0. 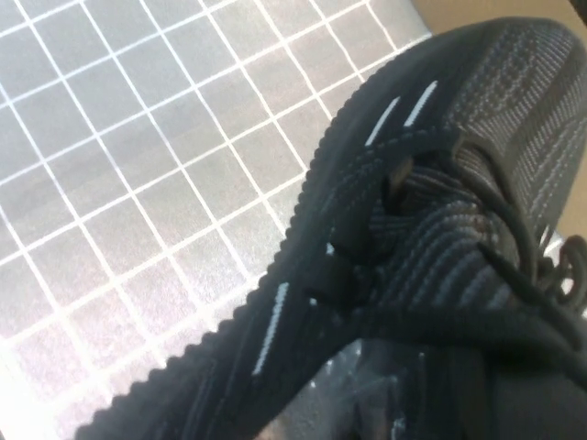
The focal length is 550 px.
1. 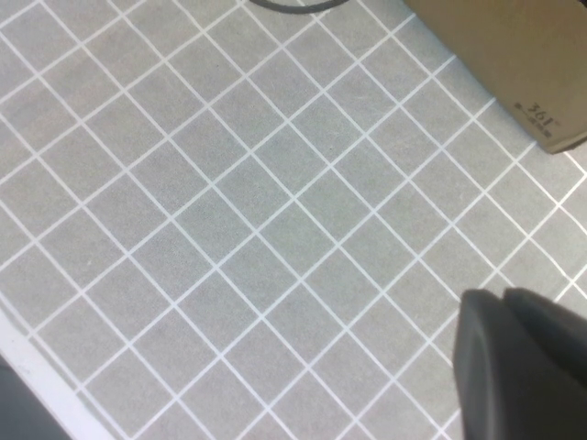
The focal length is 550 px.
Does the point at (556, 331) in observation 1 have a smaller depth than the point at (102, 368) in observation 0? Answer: Yes
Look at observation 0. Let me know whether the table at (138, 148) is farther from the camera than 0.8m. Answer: No
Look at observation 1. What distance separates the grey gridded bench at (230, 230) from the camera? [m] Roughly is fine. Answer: 0.40
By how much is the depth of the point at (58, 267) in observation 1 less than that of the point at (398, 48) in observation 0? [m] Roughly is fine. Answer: 0.06
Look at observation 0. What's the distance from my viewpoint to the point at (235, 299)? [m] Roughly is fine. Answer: 0.38
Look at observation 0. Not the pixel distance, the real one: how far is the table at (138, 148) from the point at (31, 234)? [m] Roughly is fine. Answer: 0.09
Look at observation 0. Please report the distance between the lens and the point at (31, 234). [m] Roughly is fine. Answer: 0.37
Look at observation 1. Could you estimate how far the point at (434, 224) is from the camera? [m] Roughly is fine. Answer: 0.43
